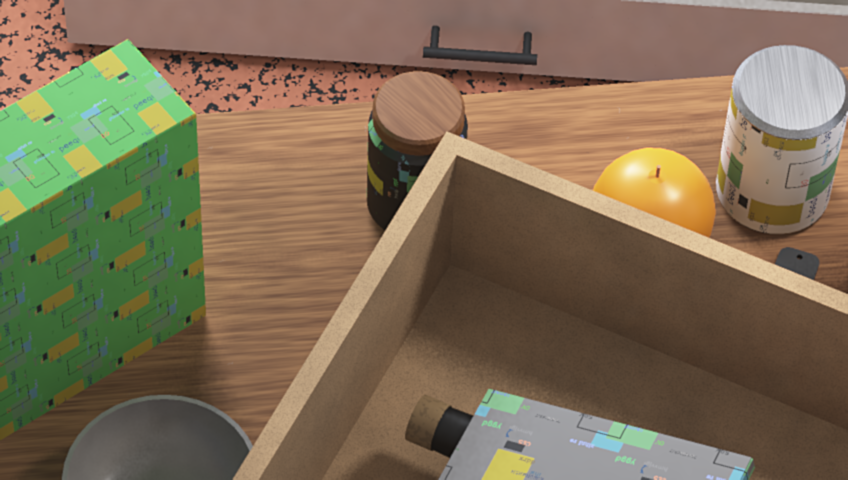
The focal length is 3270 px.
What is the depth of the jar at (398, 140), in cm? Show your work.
Actual size ≈ 8.2 cm
Endpoints: (367, 176), (450, 83)
Apparent size = √((450 - 367)² + (176 - 83)²) = 125 px
Distance = focal length × actual size / apparent size = 3270 × 8.2 / 125 = 214.5 cm
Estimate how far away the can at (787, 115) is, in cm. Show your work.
Actual size ≈ 12.6 cm
Endpoints: (767, 233), (799, 46)
Apparent size = √((799 - 767)² + (233 - 46)²) = 190 px
Distance = focal length × actual size / apparent size = 3270 × 12.6 / 190 = 216.9 cm
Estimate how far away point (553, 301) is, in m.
2.060
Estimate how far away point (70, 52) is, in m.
3.155
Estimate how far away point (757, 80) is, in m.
2.039
